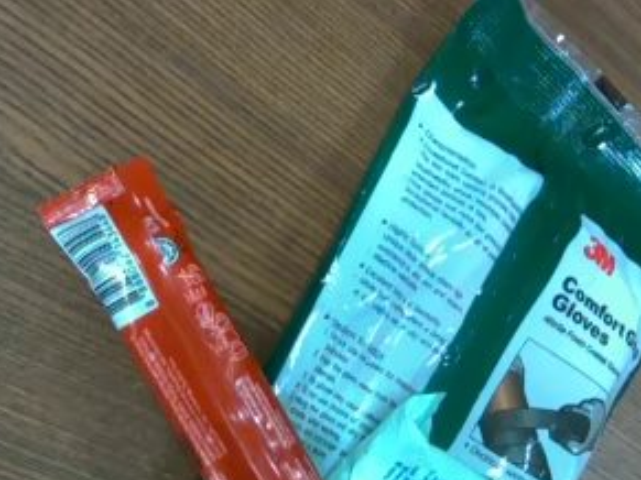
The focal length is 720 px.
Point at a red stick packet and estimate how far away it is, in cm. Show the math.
Position in the image: (115, 225)
Endpoints: (192, 451), (278, 402)
Size in pixels = √((278 - 192)² + (451 - 402)²) = 99 px
Actual size ≈ 2.7 cm
Distance from the camera = focal length × actual size / size in pixels = 720 × 2.7 / 99 = 19.6 cm
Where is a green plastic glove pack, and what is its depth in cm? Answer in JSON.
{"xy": [472, 333], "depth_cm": 23.0}
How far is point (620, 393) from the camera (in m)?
0.26
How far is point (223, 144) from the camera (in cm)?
20.7
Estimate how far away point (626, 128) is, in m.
0.25
